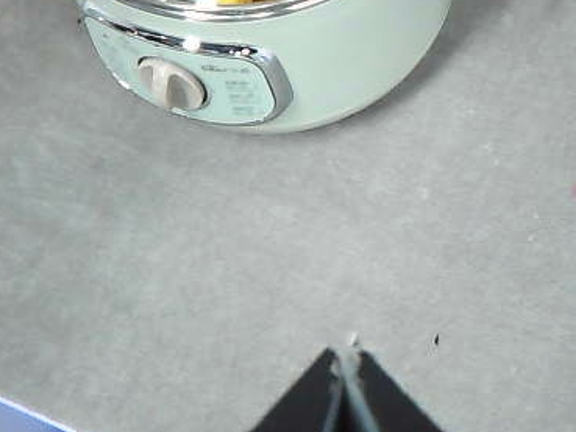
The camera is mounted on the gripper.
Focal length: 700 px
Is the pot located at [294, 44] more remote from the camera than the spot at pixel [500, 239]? no
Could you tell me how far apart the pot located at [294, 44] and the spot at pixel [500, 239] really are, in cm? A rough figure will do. About 18 cm.
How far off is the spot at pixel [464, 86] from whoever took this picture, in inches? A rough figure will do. Roughly 19 in.
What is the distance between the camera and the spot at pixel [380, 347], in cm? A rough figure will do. Its depth is about 41 cm.
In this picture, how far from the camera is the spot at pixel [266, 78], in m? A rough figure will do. Roughly 0.38 m from the viewpoint.
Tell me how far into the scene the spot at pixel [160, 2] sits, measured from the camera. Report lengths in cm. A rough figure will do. Around 36 cm.
